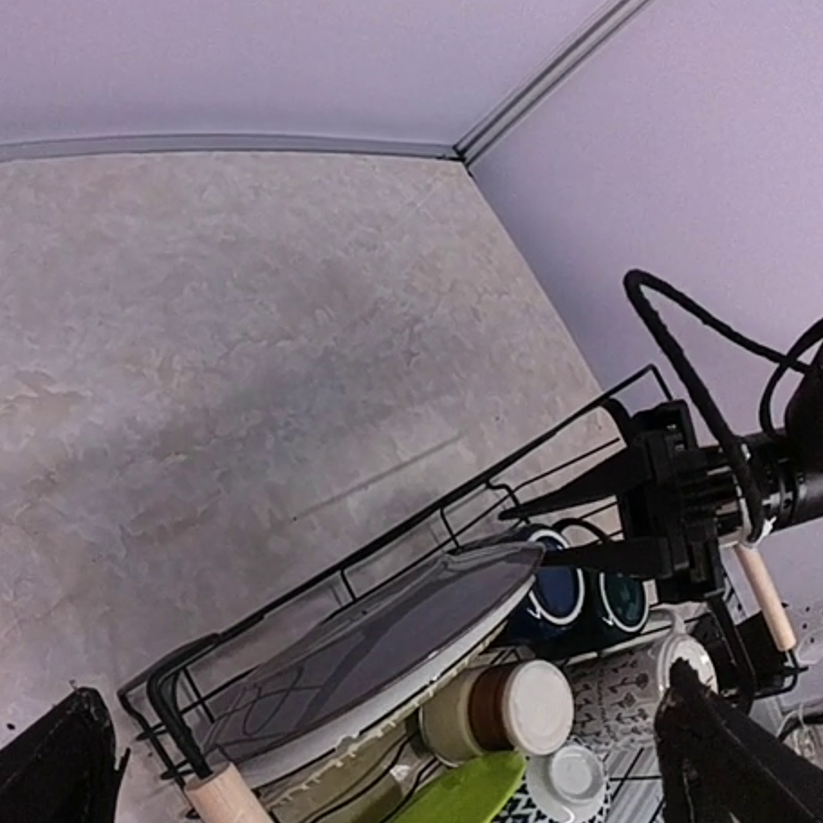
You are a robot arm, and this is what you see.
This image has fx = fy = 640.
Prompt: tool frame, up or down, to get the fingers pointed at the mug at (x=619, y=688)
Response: In gripper coordinates, pointing straight at the mug at (x=619, y=688) requires the gripper to move down.

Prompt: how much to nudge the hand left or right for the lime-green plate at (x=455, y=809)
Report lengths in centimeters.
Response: Roughly 4.4 cm right for the lime-green plate at (x=455, y=809).

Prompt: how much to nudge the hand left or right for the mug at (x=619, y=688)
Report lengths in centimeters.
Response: Roughly 18.3 cm right for the mug at (x=619, y=688).

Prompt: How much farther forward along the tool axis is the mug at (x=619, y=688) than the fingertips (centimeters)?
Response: Roughly 22.5 cm ahead of the tips.

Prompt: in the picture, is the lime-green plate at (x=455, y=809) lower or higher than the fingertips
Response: In the picture, the lime-green plate at (x=455, y=809) appears lower than the fingertips.

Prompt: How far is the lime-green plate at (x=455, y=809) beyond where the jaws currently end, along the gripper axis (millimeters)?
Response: I'd say 112 mm.

